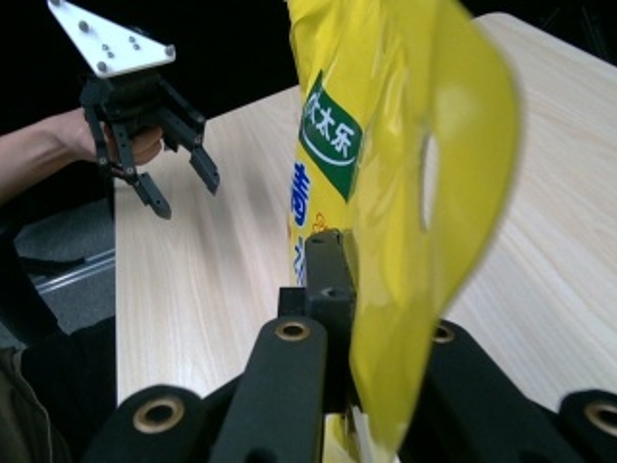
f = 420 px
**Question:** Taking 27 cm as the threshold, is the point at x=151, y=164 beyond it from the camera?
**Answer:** Yes.

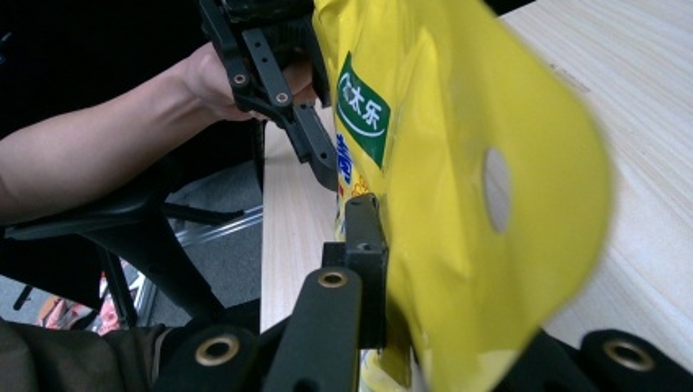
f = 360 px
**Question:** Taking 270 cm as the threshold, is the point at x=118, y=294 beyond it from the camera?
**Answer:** No.

